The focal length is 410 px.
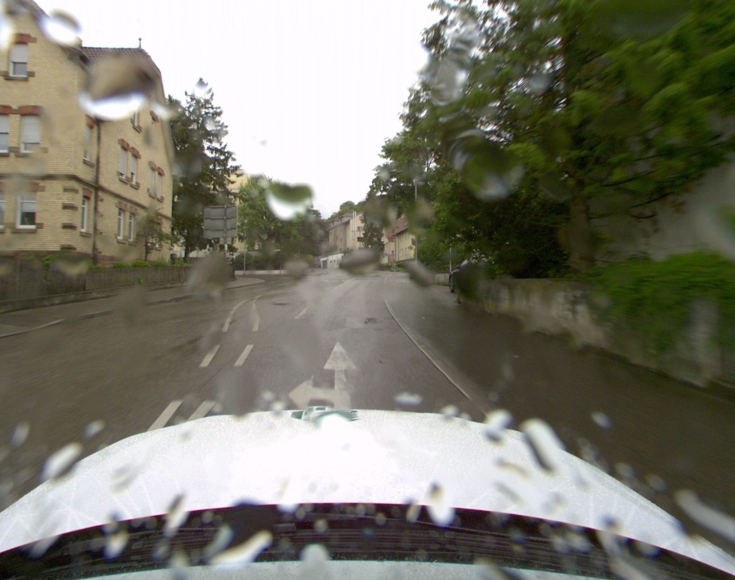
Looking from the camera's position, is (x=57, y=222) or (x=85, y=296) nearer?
(x=85, y=296)

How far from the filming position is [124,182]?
1879 centimetres

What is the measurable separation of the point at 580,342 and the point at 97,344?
336 inches

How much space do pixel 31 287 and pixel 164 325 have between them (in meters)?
5.47

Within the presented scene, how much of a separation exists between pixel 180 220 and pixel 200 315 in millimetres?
20256

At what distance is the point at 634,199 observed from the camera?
8068mm

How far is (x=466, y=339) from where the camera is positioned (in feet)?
25.3

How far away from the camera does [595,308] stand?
6.35 metres

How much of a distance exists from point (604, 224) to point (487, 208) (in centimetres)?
291

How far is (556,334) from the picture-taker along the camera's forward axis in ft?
25.9

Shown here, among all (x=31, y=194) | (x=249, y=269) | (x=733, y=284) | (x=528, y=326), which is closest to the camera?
(x=733, y=284)

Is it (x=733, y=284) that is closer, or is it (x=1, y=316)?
(x=733, y=284)

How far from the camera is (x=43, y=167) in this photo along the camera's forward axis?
1439 centimetres

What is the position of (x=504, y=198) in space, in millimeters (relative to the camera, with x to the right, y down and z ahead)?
(2803, -1905, 8781)

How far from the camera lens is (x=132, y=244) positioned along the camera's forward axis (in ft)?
65.2

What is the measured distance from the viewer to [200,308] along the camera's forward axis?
13.0 m

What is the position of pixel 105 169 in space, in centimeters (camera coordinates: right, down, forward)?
(-1199, -541, 1694)

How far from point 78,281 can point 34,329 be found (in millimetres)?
5064

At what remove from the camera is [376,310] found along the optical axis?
12241mm

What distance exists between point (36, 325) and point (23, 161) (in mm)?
9792

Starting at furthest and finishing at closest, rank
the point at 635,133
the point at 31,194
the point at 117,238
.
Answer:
the point at 117,238
the point at 31,194
the point at 635,133

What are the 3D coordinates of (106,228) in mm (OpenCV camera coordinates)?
(-12037, -2744, 17252)

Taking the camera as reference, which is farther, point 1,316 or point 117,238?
point 117,238
